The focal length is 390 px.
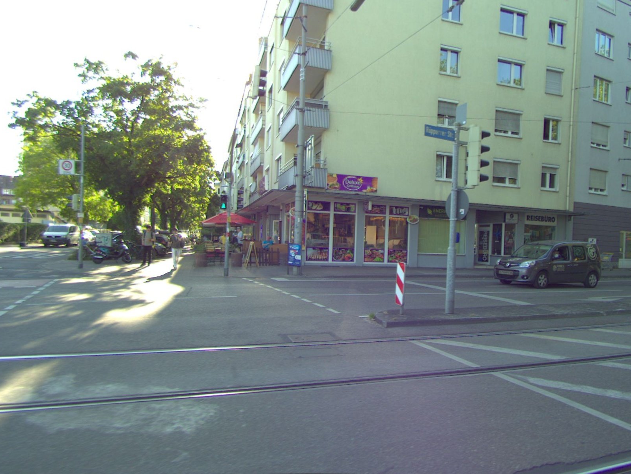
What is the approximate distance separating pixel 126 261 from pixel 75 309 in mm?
11927

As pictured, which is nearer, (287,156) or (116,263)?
(116,263)

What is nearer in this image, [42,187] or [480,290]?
[480,290]

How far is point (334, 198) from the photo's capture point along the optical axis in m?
19.2

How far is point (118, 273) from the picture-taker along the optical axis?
13473 mm

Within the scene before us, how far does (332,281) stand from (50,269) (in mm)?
10435

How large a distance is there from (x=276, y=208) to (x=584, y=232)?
19.5m

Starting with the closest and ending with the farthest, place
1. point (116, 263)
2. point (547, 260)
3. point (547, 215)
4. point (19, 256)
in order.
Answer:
point (547, 260) < point (116, 263) < point (19, 256) < point (547, 215)

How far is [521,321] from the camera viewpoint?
23.7ft

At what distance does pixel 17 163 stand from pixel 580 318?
62.5m

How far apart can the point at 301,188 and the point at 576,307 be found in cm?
1234

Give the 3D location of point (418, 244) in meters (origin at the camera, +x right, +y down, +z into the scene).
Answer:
(5.66, 0.39, 21.41)

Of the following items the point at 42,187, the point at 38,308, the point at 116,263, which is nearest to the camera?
the point at 38,308

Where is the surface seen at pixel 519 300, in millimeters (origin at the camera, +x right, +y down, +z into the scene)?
(5275, 1583, 10048)

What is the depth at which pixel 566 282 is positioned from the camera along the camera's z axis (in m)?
15.8

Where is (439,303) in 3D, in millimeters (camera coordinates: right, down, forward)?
(2956, 1524, 9285)

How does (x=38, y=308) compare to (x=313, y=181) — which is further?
(x=313, y=181)

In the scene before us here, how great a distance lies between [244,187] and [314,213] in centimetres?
1745

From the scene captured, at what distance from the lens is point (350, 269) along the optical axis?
17011mm

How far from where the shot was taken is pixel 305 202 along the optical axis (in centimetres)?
1881

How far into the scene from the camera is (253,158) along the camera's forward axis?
31.3 meters

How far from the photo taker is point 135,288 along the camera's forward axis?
32.7 ft

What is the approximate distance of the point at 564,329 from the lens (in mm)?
6808
